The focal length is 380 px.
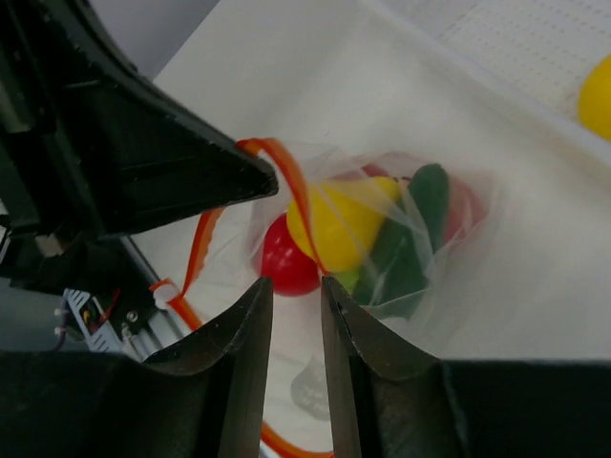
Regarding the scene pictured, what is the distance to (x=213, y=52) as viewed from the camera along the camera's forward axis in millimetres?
582

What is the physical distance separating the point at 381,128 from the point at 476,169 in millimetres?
113

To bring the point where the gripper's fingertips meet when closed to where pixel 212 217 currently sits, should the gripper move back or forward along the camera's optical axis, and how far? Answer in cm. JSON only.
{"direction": "forward", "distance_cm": 4.4}

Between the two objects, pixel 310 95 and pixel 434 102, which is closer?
pixel 434 102

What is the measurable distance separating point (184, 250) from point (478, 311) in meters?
0.345

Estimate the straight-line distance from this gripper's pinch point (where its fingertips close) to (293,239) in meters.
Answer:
0.152

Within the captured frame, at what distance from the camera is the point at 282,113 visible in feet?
1.586

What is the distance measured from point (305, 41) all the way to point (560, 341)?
456 millimetres

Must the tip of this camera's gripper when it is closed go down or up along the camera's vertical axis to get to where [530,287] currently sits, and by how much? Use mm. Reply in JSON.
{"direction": "down", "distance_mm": 26}

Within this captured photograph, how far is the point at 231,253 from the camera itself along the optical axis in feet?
1.461

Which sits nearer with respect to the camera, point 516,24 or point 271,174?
point 271,174

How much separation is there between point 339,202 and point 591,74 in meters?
0.218

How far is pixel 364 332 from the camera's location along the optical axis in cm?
8.9

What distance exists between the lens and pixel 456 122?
15.00 inches

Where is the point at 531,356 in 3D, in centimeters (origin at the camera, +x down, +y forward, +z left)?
(9.9, 29.4, -18.0)

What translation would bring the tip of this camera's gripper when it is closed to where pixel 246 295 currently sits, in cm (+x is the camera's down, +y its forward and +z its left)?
(0.0, -3.1, 1.5)

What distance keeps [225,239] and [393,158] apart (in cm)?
21.8

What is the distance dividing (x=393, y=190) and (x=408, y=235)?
3.6 centimetres

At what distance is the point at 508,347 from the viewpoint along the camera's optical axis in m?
0.303

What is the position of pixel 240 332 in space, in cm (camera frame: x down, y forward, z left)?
(2.4, 8.8, 1.5)

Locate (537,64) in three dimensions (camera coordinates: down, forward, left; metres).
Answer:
(-0.164, 0.361, -0.227)

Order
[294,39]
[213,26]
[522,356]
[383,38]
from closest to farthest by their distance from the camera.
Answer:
[522,356]
[383,38]
[294,39]
[213,26]

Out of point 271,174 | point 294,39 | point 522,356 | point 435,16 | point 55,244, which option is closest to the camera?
point 55,244

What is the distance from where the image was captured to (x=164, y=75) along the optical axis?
617mm

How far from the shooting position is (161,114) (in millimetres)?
152

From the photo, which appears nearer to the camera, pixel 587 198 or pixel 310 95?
pixel 587 198

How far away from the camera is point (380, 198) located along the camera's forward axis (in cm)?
28.0
